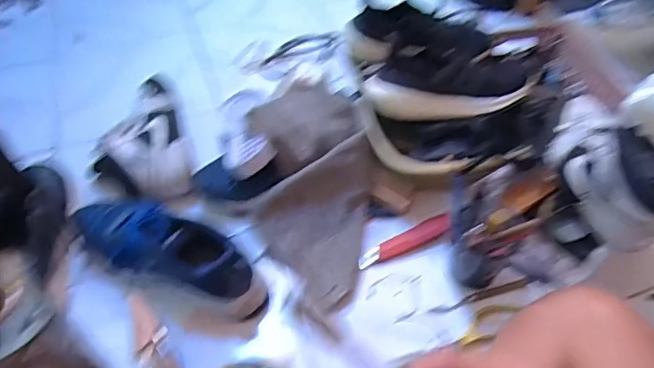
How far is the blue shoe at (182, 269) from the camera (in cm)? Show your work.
Opposite edges: (72, 220), (267, 305)
Actual span parallel to the image plane ≈ 28.5 cm
Span in the image = √((267 - 72)² + (305 - 220)²) = 213 px
Focal length ≈ 470 px
Depth = focal length · actual span / span in the image = 470 · 28.5 / 213 = 62.9 cm
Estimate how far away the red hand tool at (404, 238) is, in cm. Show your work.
Opposite edges: (359, 266), (450, 219)
Actual span parallel to the image plane ≈ 14.9 cm
Span in the image = √((450 - 359)² + (266 - 219)²) = 102 px
Depth = focal length · actual span / span in the image = 470 · 14.9 / 102 = 68.7 cm
